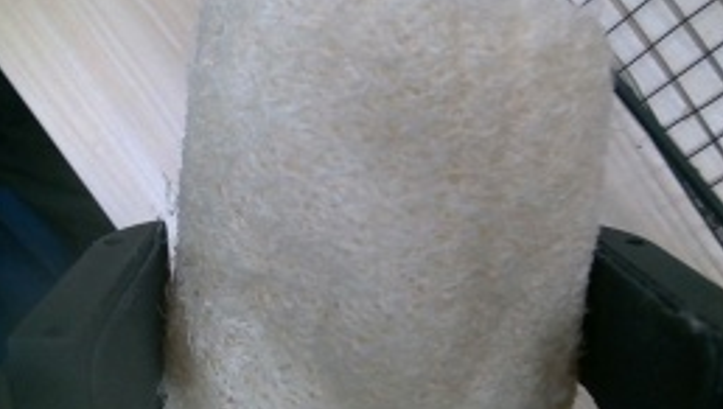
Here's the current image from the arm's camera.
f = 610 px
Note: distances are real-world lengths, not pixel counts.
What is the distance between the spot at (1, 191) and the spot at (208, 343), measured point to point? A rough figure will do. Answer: around 37 cm
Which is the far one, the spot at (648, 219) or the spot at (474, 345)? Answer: the spot at (648, 219)
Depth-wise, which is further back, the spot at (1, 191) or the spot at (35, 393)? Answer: the spot at (1, 191)
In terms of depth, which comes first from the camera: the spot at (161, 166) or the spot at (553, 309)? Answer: the spot at (553, 309)
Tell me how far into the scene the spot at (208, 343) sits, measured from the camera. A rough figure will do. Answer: around 8 cm
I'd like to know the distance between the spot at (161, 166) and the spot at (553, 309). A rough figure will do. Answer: around 23 cm
